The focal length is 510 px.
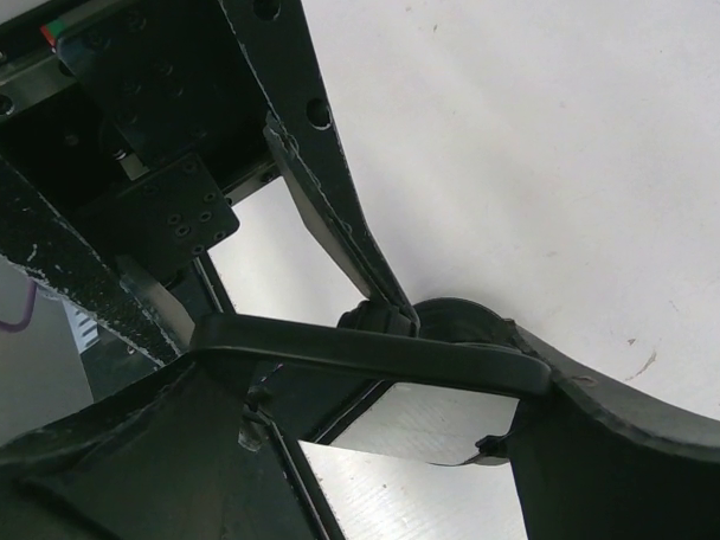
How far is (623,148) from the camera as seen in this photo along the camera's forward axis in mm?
364

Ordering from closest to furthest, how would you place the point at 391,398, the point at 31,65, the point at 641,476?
the point at 641,476, the point at 391,398, the point at 31,65

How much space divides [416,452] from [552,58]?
37.5cm

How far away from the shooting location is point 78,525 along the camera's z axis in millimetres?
64

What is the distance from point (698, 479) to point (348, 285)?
0.346 m

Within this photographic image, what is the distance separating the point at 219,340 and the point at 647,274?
324 mm

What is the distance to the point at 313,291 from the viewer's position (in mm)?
403

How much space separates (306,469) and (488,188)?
24.7 centimetres

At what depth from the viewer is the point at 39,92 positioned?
0.441 feet

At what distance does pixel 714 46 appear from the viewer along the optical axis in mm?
365

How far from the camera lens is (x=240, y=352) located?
0.097m

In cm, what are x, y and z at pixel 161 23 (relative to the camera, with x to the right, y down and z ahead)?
(-5.1, -6.4, 13.4)

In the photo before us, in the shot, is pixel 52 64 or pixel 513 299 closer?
pixel 52 64

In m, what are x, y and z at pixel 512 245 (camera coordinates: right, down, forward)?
(0.111, -0.018, 0.369)

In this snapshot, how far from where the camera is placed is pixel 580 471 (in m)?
0.084

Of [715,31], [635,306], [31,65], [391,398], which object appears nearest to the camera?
[391,398]

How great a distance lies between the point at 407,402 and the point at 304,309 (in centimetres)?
30.5

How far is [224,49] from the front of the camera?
14.7 centimetres

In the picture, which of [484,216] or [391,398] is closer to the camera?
[391,398]

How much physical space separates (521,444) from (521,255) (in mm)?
264

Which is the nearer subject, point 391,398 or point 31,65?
point 391,398

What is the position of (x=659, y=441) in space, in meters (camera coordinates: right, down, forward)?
(0.039, 0.022, 0.065)

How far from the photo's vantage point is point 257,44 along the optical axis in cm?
13.5
